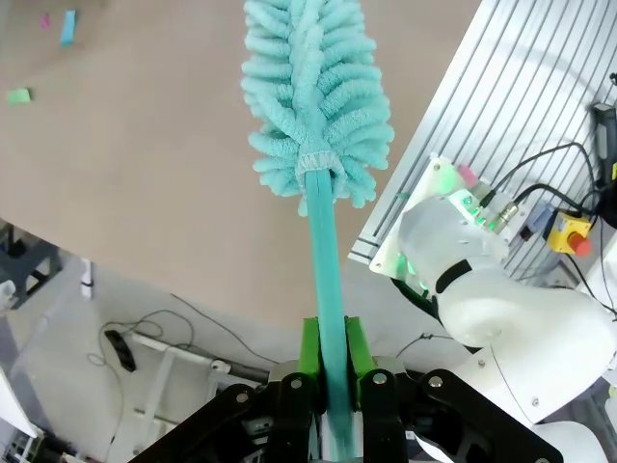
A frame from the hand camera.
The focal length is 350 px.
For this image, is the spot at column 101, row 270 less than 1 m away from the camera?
No
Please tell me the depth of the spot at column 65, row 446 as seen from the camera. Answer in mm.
3017 mm
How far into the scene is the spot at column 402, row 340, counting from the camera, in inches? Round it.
71 in
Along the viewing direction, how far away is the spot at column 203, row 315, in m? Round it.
1.72 m
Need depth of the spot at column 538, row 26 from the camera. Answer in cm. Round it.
42 cm
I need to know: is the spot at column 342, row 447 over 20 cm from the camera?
No
